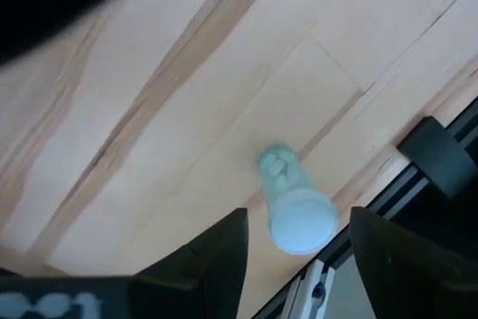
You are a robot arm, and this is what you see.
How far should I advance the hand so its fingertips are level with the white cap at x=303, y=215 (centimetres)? about 1.2cm
